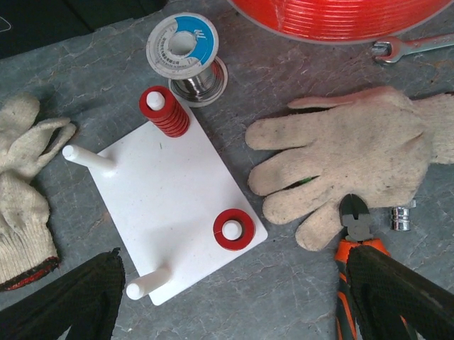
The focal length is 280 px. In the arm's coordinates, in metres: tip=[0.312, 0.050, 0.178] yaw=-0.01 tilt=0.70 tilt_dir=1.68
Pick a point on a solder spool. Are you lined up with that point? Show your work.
Solder spool: at (183, 42)
Where the gripper would land if it went straight down: (244, 248)
Offset right in the picture ≈ -0.051 m
Offset up in the picture ≈ 0.173 m
Picture right, in the arm's axes = (cos(yaw), sin(yaw)) = (cos(-0.01), sin(-0.01)) = (1.000, -0.010)
Picture up, in the arm's axes = (-sin(yaw), cos(yaw)) = (0.010, 1.000)
Move = offset right · picture right + offset up · picture up = -0.051 · (1.000, -0.010) + 0.173 · (0.010, 1.000) = (-0.049, 0.174) m
Goal = tip + move = (0.312, 0.050) + (-0.049, 0.174) = (0.263, 0.224) m
Length of the move = √((-0.049)² + 0.174²) = 0.181 m
Lined up (within 0.02 m)? 0.181 ≥ 0.02, so no
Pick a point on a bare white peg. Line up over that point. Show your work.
Bare white peg: at (74, 154)
Where the gripper would land if it went straight down: (244, 248)
Offset right in the picture ≈ -0.133 m
Offset up in the picture ≈ 0.071 m
Picture right, in the arm's axes = (cos(yaw), sin(yaw)) = (cos(-0.01), sin(-0.01)) = (1.000, -0.010)
Picture up, in the arm's axes = (-sin(yaw), cos(yaw)) = (0.010, 1.000)
Move = offset right · picture right + offset up · picture up = -0.133 · (1.000, -0.010) + 0.071 · (0.010, 1.000) = (-0.132, 0.072) m
Goal = tip + move = (0.312, 0.050) + (-0.132, 0.072) = (0.180, 0.122) m
Length of the move = √((-0.132)² + 0.072²) = 0.150 m
Lined up before the move (within 0.02 m)? 0.150 ≥ 0.02, so no
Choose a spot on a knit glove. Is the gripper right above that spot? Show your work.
Knit glove: at (366, 148)
Where the gripper would land if it went straight down: (244, 248)
Offset right in the picture ≈ 0.099 m
Offset up in the picture ≈ 0.078 m
Picture right, in the arm's axes = (cos(yaw), sin(yaw)) = (cos(-0.01), sin(-0.01)) = (1.000, -0.010)
Picture up, in the arm's axes = (-sin(yaw), cos(yaw)) = (0.010, 1.000)
Move = offset right · picture right + offset up · picture up = 0.099 · (1.000, -0.010) + 0.078 · (0.010, 1.000) = (0.100, 0.077) m
Goal = tip + move = (0.312, 0.050) + (0.100, 0.077) = (0.412, 0.127) m
Length of the move = √(0.100² + 0.077²) = 0.126 m
Lined up (within 0.02 m)? 0.126 ≥ 0.02, so no
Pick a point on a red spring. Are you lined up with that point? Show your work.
Red spring: at (172, 120)
Where the gripper would land if it went straight down: (244, 248)
Offset right in the picture ≈ -0.061 m
Offset up in the picture ≈ 0.104 m
Picture right, in the arm's axes = (cos(yaw), sin(yaw)) = (cos(-0.01), sin(-0.01)) = (1.000, -0.010)
Picture up, in the arm's axes = (-sin(yaw), cos(yaw)) = (0.010, 1.000)
Move = offset right · picture right + offset up · picture up = -0.061 · (1.000, -0.010) + 0.104 · (0.010, 1.000) = (-0.060, 0.105) m
Goal = tip + move = (0.312, 0.050) + (-0.060, 0.105) = (0.252, 0.155) m
Length of the move = √((-0.060)² + 0.105²) = 0.121 m
Lined up (within 0.02 m)? 0.121 ≥ 0.02, so no
